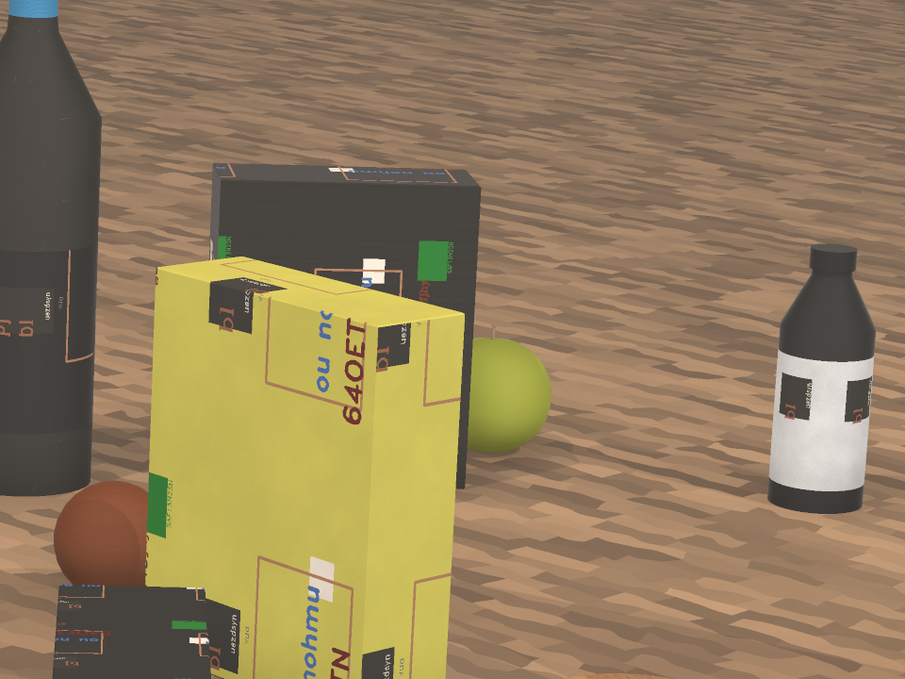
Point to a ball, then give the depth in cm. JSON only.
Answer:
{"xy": [104, 536], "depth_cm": 193.3}

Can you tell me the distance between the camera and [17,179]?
84.02 inches

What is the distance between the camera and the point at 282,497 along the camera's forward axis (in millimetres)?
1788

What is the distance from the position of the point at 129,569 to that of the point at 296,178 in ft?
1.168

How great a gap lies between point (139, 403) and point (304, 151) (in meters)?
1.129

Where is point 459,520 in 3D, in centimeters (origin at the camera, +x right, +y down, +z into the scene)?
(0.4, 11.2, 217.6)

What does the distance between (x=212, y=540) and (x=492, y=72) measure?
2399mm

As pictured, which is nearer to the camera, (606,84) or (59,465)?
(59,465)

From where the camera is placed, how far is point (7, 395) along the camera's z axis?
216.3 centimetres

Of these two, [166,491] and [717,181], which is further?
[717,181]

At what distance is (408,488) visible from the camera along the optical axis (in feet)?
5.772

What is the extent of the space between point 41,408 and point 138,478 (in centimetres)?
9.7

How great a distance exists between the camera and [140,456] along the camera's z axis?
2289 mm

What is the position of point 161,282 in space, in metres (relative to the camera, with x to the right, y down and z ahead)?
(-0.153, -0.030, 1.837)

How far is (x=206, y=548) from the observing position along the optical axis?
1.835 metres

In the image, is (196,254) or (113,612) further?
(196,254)

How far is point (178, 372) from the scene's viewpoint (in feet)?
6.022

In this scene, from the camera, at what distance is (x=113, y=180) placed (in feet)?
10.864
